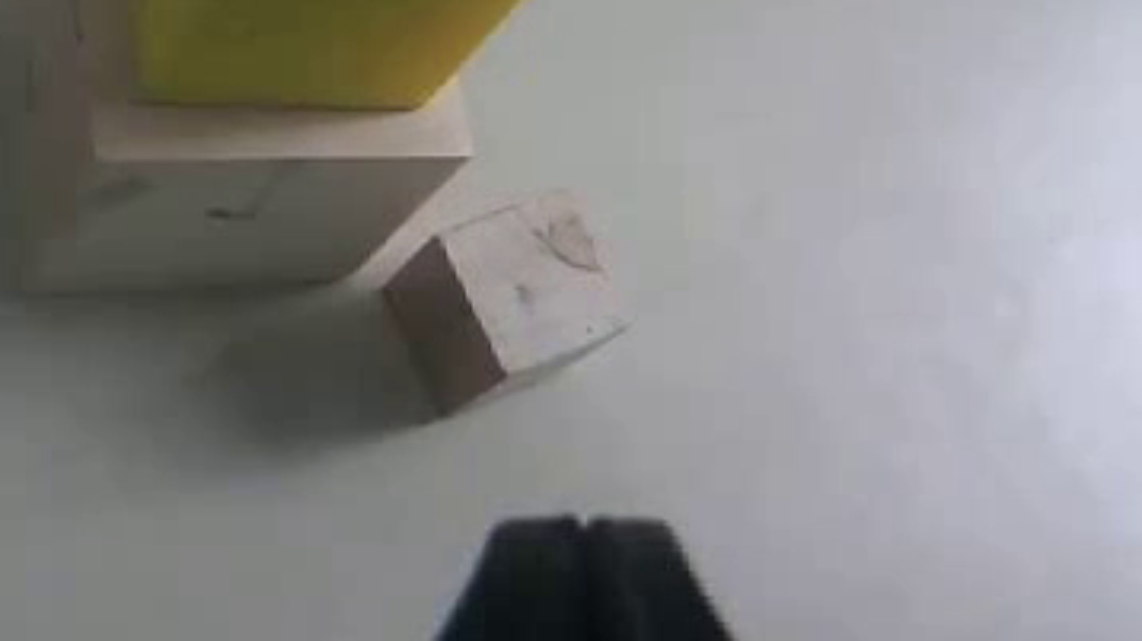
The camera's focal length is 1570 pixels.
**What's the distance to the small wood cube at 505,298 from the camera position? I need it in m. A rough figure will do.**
Approximately 0.38 metres

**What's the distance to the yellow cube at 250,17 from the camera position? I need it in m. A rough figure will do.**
Approximately 0.28 metres

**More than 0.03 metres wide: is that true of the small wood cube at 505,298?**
Yes

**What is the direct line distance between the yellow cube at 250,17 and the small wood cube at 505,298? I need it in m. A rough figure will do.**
Approximately 0.12 metres

